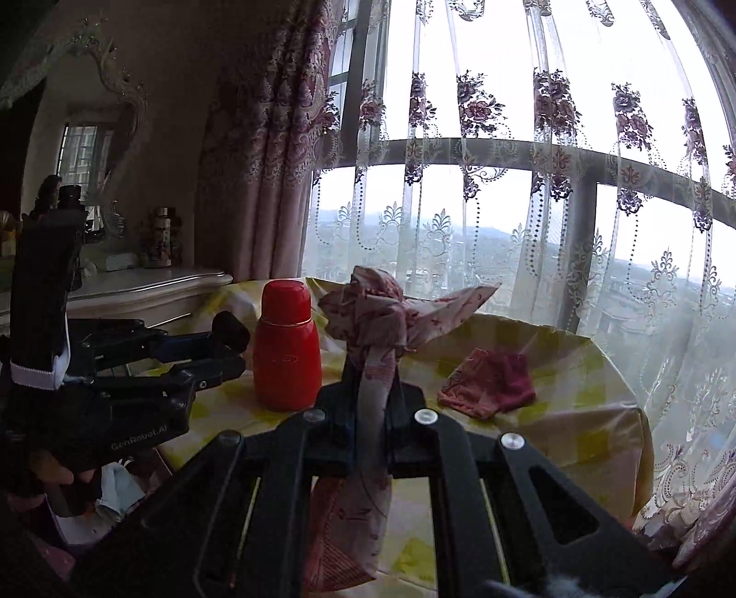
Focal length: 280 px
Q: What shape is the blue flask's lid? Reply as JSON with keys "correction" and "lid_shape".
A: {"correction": "The flask is red, not blue", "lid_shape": "rounded"}
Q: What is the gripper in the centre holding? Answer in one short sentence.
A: It is holding a knotted pink and white patterned cloth.
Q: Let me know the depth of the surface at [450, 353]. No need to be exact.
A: 64 cm, roughly.
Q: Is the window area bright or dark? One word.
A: Bright
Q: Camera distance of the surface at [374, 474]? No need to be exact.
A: The depth is 8 cm.
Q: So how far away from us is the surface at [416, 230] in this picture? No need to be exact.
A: Somewhere near 74 cm.
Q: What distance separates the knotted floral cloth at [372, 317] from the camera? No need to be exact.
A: I'd say 11 cm.
